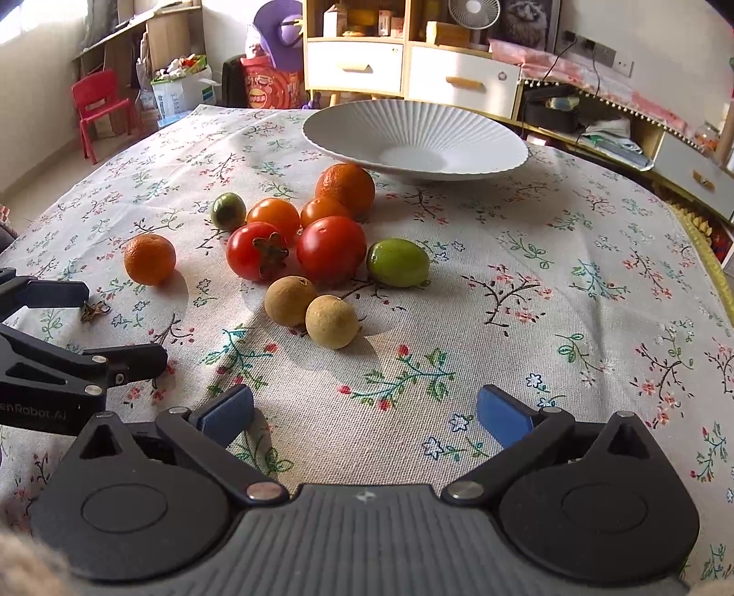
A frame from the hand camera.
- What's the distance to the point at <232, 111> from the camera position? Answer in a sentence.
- I'd say 0.467 m.
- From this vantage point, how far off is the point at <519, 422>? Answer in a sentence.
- The camera is 0.092 m from the point at <519, 422>.
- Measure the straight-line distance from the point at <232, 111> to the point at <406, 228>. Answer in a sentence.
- I get 0.443 m.
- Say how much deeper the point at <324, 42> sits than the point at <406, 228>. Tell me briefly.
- Roughly 0.690 m farther from the camera.
